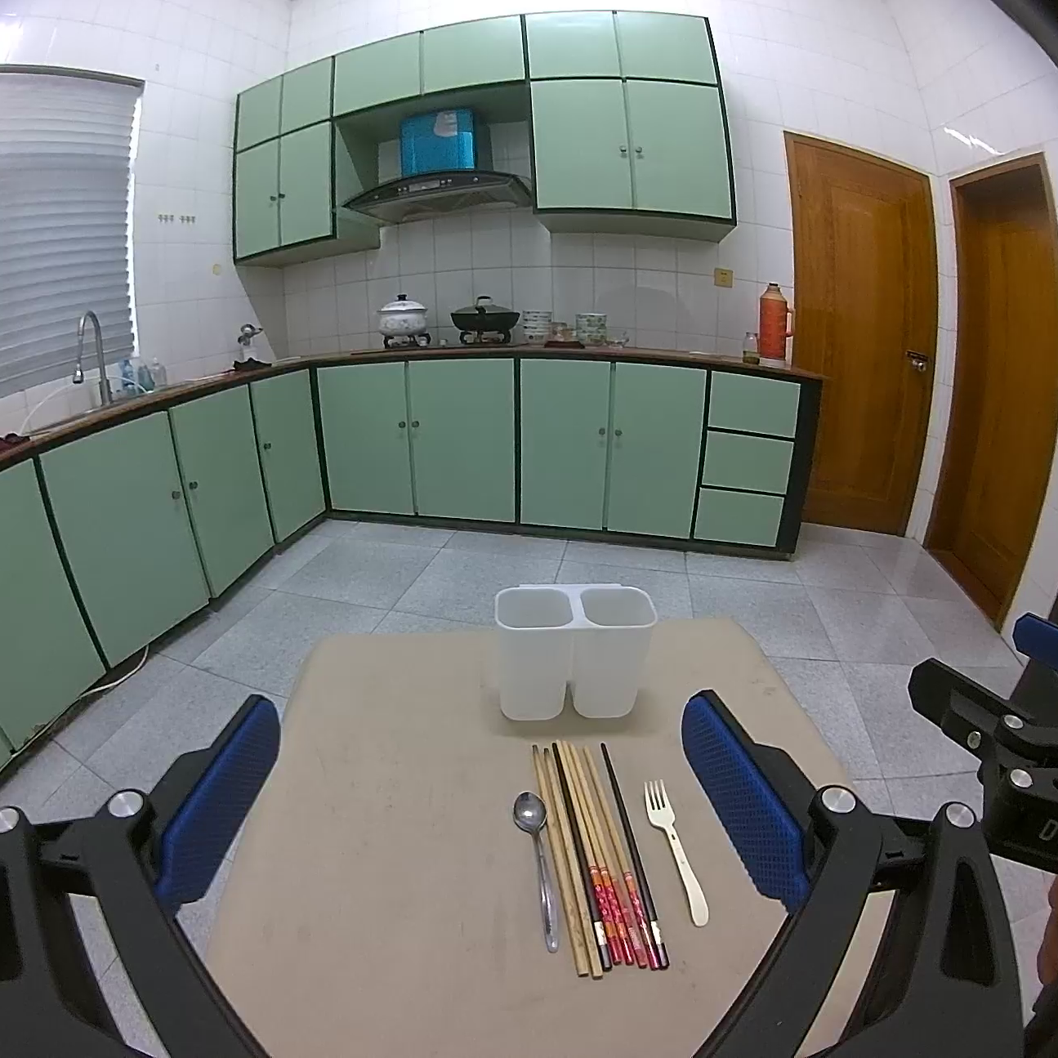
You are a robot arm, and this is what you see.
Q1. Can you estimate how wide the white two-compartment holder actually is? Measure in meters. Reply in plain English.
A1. 0.141 meters or so.

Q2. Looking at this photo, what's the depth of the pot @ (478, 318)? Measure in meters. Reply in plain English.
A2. 1.977 meters.

